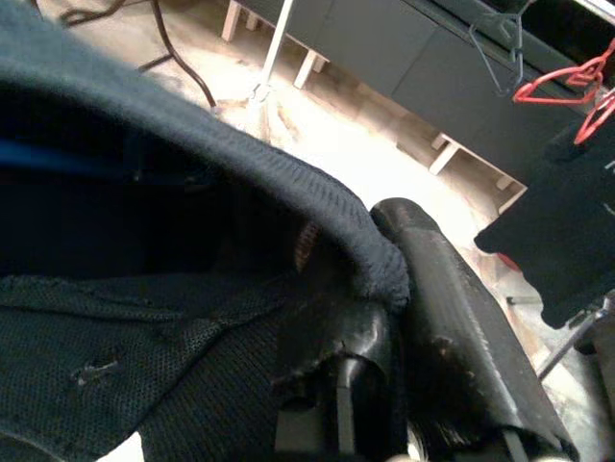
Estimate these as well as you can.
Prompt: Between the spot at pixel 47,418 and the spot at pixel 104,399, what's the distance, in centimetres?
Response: 1cm

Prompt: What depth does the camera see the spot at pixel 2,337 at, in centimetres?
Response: 9cm

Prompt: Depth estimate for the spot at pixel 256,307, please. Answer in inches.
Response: 3in

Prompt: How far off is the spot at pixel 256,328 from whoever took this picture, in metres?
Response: 0.08m

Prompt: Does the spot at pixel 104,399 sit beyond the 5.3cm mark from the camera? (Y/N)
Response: Y

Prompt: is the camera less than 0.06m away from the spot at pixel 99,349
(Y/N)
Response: N

